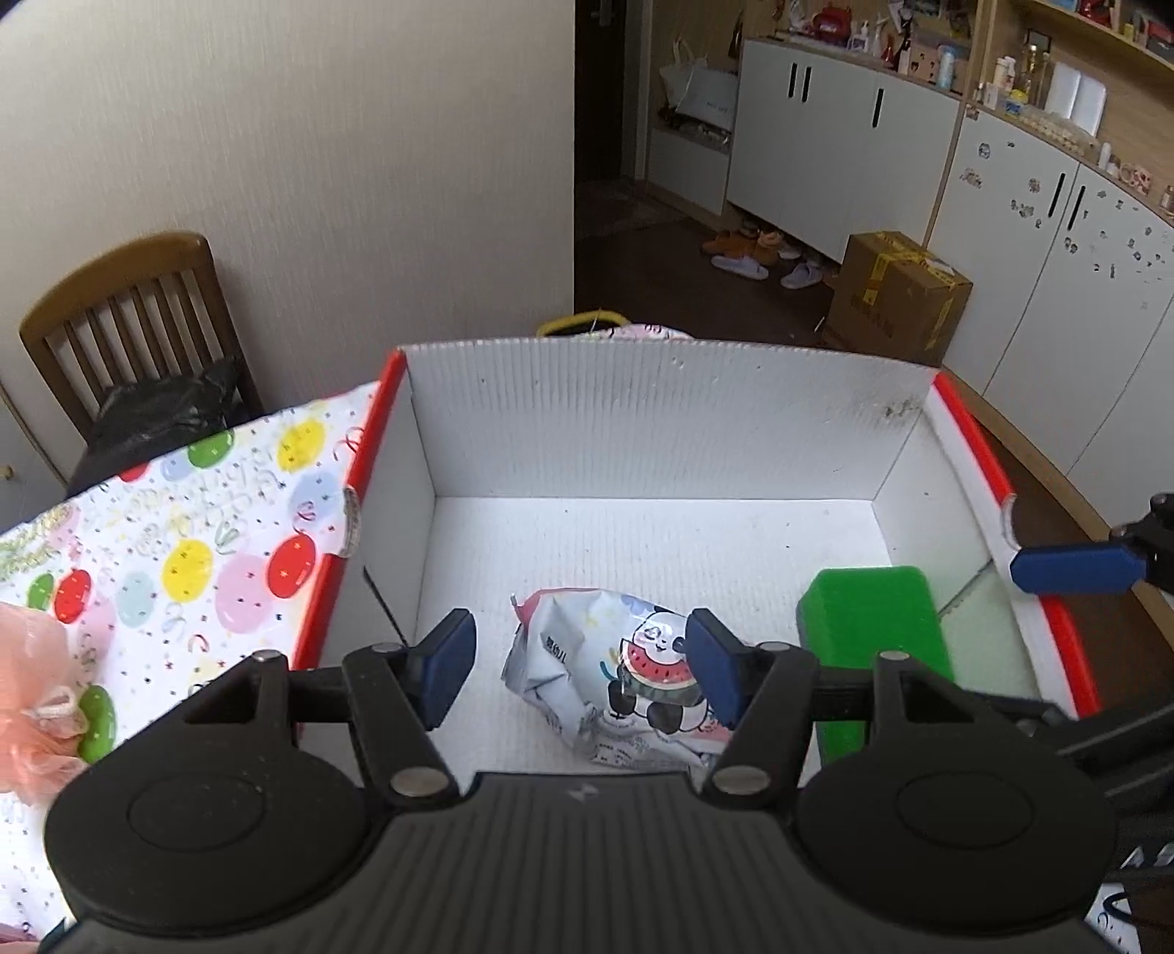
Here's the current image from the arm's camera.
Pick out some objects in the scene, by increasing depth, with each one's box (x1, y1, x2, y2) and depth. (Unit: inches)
white snack bag: [502, 589, 730, 779], 8.7 in
green block: [798, 567, 954, 764], 9.1 in
white open box: [298, 339, 1098, 784], 11.8 in
white cabinet: [929, 112, 1078, 393], 41.9 in
white cabinet: [846, 75, 959, 243], 51.8 in
brown cardboard box: [825, 232, 972, 366], 53.7 in
slipper: [780, 261, 823, 290], 77.9 in
slipper: [711, 255, 768, 280], 78.6 in
white paper bag: [660, 37, 707, 108], 82.1 in
slipper: [701, 230, 744, 255], 83.2 in

